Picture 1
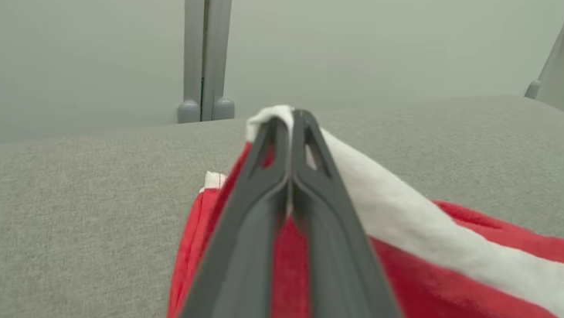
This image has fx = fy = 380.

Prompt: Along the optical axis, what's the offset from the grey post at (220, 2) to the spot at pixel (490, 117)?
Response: -8.9 centimeters

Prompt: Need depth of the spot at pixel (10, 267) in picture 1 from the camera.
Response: 22.8 centimeters

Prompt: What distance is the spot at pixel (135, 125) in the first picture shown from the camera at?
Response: 67.7 centimeters

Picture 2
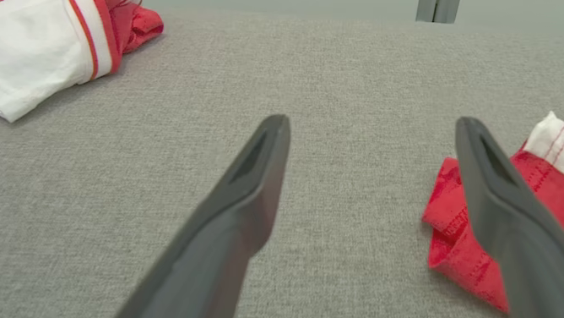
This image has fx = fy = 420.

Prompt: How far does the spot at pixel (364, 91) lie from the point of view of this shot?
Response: 29.6 centimeters

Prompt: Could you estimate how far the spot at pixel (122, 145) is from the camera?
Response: 26.6 centimeters

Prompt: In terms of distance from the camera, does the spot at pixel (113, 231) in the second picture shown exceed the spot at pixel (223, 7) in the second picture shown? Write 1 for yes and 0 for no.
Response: 0

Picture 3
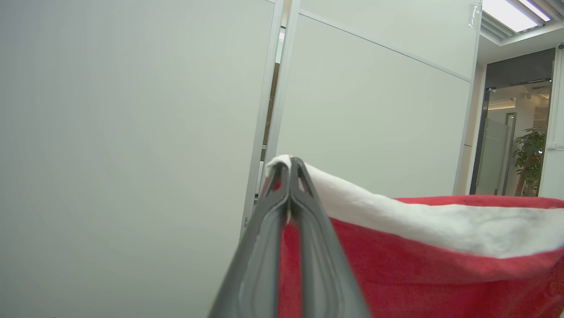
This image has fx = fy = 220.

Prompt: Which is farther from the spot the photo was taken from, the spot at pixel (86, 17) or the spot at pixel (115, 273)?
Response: the spot at pixel (115, 273)

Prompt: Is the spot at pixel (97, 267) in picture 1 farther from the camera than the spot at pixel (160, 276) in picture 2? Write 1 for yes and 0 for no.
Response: 1

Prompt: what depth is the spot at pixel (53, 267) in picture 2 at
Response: 21.1 centimeters

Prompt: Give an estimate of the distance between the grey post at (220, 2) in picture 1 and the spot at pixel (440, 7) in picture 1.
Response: 49.7 centimeters

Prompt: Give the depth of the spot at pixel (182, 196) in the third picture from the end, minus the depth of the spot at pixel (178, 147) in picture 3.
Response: -35.6 centimeters

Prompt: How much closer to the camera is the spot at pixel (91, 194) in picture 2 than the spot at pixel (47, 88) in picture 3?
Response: 29.3 centimeters

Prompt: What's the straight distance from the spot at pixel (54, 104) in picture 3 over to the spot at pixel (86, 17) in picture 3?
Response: 24.4 centimeters

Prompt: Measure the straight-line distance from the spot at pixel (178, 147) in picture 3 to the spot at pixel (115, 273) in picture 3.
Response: 44.7 centimeters

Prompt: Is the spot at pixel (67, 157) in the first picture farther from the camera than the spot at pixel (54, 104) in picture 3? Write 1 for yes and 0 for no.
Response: 0

